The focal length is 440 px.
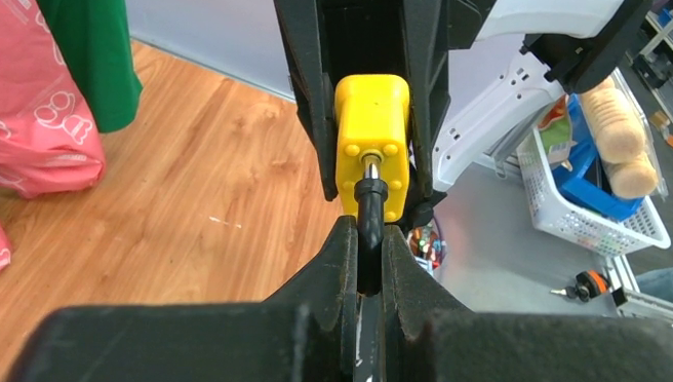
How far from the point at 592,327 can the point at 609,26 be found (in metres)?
0.492

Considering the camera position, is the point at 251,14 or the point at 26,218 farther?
the point at 251,14

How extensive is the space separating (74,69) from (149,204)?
0.601 feet

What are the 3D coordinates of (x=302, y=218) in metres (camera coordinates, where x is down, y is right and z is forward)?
(0.039, -0.048, 0.650)

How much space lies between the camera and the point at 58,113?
43.5 cm

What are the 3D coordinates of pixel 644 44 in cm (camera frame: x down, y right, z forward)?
(-142.0, 300.0, 399.3)

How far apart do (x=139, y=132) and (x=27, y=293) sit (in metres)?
0.255

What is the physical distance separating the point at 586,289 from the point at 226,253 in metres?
0.589

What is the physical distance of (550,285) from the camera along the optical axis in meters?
0.741

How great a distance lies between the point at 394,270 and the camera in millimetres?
97

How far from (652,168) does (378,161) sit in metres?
0.800

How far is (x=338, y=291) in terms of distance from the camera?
86 millimetres

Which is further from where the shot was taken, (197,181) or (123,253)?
(197,181)

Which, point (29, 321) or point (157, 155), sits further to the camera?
point (157, 155)

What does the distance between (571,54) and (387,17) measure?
347 mm

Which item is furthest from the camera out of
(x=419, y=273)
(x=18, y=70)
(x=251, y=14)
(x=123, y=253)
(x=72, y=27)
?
(x=251, y=14)

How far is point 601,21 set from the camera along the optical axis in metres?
0.408

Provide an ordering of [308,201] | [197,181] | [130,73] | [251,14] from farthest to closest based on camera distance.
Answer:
[251,14]
[308,201]
[197,181]
[130,73]

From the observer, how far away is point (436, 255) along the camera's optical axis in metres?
0.690

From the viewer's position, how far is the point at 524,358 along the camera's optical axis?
3.2 cm

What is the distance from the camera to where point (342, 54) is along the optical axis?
8.39 inches

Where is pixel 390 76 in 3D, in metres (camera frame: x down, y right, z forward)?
(-0.043, 0.020, 0.163)

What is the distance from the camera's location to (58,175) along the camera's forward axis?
473 mm
